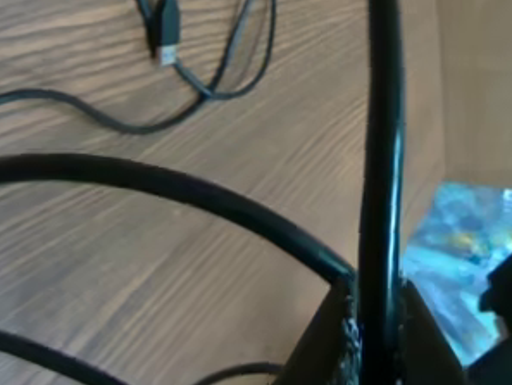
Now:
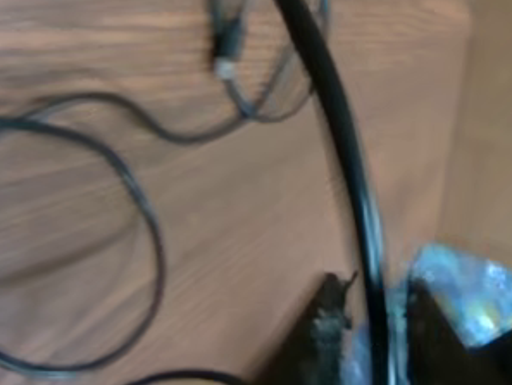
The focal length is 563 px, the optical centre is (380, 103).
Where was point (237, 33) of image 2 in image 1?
[169, 14]
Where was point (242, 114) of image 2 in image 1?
[201, 95]
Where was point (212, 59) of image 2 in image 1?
[151, 46]
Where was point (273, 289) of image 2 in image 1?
[282, 261]
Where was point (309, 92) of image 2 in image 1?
[266, 58]
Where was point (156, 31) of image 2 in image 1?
[77, 30]
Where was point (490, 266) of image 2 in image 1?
[505, 191]
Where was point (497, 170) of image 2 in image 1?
[492, 96]
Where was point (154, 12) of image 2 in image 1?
[69, 10]
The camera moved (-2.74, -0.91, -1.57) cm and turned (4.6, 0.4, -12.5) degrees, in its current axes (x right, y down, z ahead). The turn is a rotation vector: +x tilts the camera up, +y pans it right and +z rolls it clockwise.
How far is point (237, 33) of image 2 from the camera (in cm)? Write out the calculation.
In image 1: (169, 14)
Lens distortion: small
With the camera's turn undone = (169, 14) rotated by (-4.6, -0.4, 12.5) degrees = (186, 16)
Disparity in x = 186 − 237 = -51 px
Pixels from centre = 186 − 380 = -194 px
Depth = (focal length × move right − pixels from centre × move ahead) ÷ disparity = (563 × (-2.74) − (-194) × (-1.57)) ÷ (-51) = (-1542.62 − 304.58) ÷ (-51) = -1847.2 ÷ (-51) = 36.2 cm
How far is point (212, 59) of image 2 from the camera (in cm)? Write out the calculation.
In image 1: (151, 46)
Lens distortion: small
With the camera's turn undone = (151, 46) rotated by (-4.6, -0.4, 12.5) degrees = (161, 43)
Disparity in x = 161 − 212 = -51 px
Pixels from centre = 161 − 380 = -219 px
Depth = (focal length × move right − pixels from centre × move ahead) ÷ disparity = (563 × (-2.74) − (-219) × (-1.57)) ÷ (-51) = (-1542.62 − 343.83) ÷ (-51) = -1886.45 ÷ (-51) = 37.0 cm
